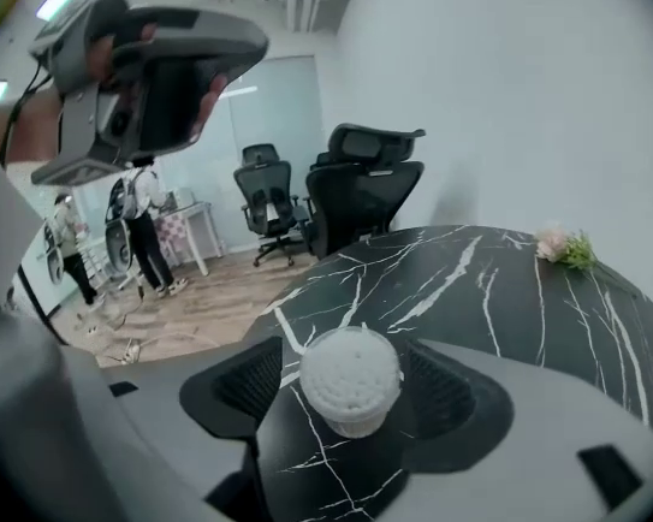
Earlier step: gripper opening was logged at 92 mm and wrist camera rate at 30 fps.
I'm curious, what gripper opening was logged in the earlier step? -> The gripper opening was logged at 92 mm.
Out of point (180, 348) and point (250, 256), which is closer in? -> Point (180, 348)
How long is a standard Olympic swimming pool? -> 50 metres
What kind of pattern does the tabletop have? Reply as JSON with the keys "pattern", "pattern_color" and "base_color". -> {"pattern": "marble-like veins", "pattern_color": "white", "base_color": "black"}
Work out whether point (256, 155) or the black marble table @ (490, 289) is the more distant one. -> Point (256, 155)
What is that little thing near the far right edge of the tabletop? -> It is a pale pink flower with some green leaves.
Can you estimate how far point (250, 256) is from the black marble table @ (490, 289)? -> Approximately 2.51 m
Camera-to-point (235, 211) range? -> Approximately 2.32 m
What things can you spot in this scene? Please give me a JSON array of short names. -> ["round white lidded container", "black table with white veins", "gripper jaws", "office chairs", "flower with green leaves", "people", "white desk", "wood-look floor", "white wall"]
